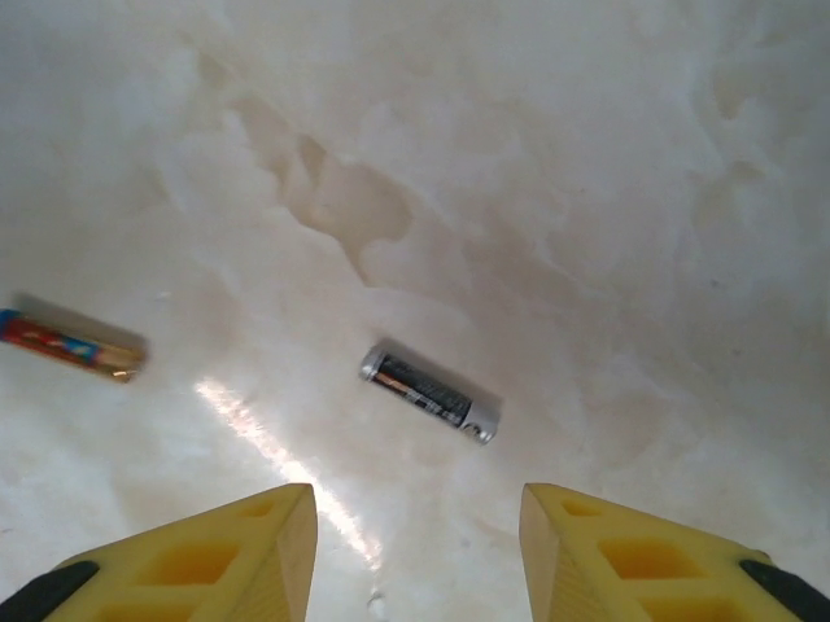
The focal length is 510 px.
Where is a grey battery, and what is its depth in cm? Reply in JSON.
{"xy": [381, 368], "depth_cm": 14.4}
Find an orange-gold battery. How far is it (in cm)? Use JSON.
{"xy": [119, 363], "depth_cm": 14.8}
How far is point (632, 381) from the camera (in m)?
0.151
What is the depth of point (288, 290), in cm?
15.1
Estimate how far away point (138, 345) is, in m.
0.155
